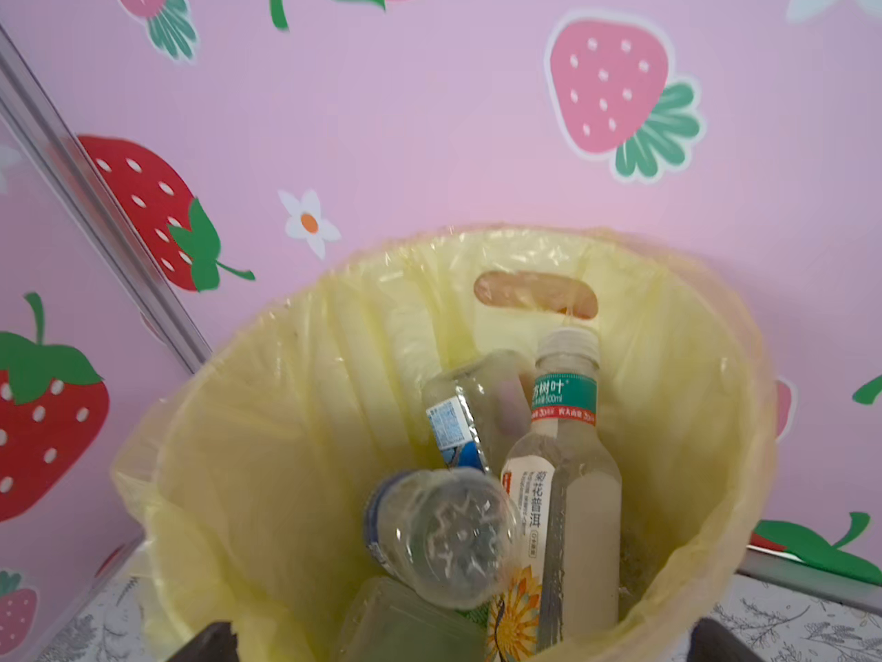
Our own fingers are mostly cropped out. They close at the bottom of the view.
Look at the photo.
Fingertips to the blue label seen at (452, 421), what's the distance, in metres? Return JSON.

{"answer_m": 0.221}

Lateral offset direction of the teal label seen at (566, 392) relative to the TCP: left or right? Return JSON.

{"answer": "right"}

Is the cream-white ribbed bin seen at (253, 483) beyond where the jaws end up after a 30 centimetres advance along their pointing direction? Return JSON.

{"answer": false}

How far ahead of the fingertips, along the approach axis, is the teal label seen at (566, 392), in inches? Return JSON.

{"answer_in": 7.3}

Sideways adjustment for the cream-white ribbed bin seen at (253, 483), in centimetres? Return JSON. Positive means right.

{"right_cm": -11.6}

